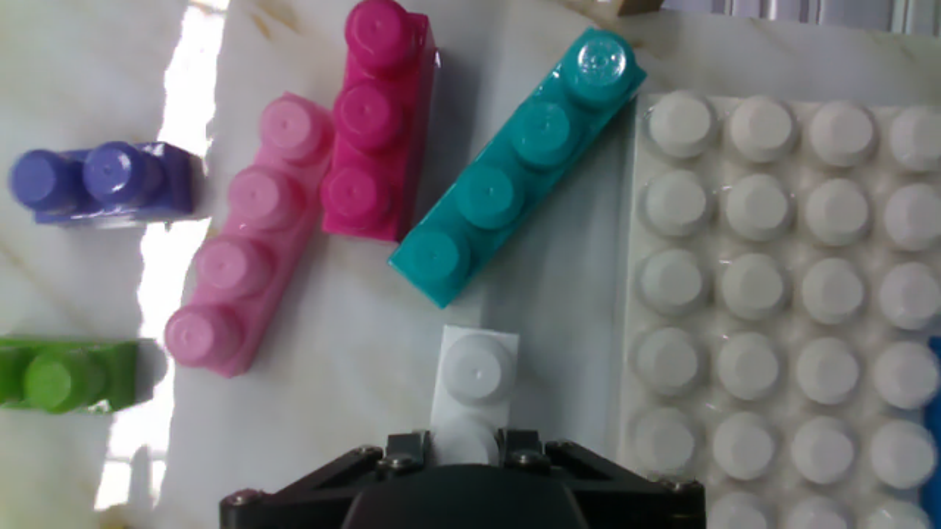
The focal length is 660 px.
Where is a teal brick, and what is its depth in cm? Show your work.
Pixel: (518, 166)
Endpoints: (417, 286), (626, 43)
Apparent size = √((626 − 417)² + (286 − 43)²) = 321 px
Physical size ≈ 12.1 cm
Depth = focal length × physical size ÷ apparent size = 660 × 12.1 ÷ 321 = 24.9 cm
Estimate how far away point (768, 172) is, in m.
0.272
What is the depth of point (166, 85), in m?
0.314
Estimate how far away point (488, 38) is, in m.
0.310
